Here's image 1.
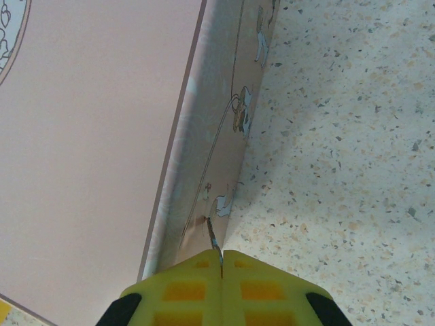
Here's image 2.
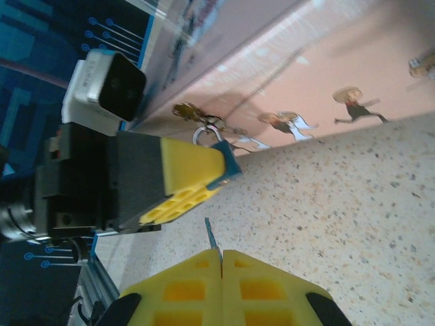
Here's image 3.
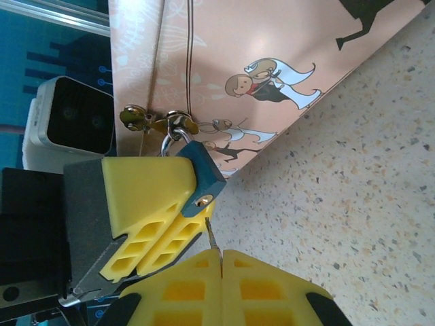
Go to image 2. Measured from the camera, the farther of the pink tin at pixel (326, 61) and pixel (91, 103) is pixel (91, 103).
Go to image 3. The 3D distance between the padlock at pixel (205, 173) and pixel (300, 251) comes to 3.8in.
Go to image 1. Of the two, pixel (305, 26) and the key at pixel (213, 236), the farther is pixel (305, 26).
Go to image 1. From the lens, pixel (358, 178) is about 5.3in away.
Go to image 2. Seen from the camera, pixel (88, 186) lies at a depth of 6.3in.
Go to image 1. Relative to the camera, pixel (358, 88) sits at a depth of 5.4in.
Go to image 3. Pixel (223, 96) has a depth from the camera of 4.4in.
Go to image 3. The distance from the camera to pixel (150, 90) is 4.2in.
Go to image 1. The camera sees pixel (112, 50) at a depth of 3.1in.
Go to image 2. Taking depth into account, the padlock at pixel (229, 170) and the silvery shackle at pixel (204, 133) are 1.4in apart.
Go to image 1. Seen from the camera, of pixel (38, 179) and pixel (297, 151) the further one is pixel (297, 151).
